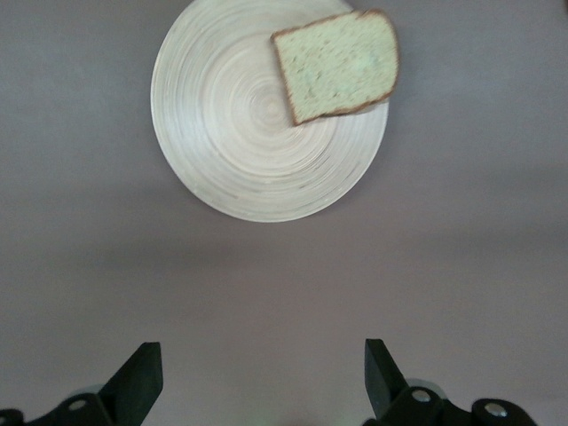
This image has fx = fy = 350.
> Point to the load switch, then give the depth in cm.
not visible
